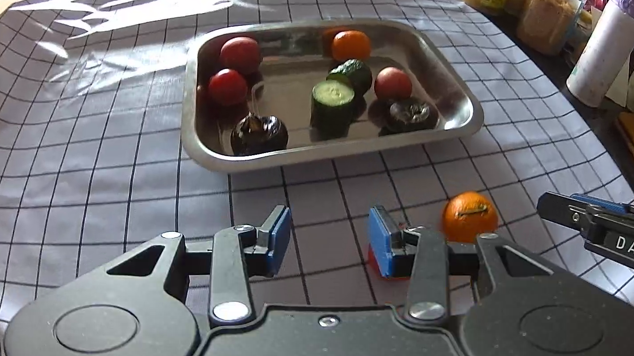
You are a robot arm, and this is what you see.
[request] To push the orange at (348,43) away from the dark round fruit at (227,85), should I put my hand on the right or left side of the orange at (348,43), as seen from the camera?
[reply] left
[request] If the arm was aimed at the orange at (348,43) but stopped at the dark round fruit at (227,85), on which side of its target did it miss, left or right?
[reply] left
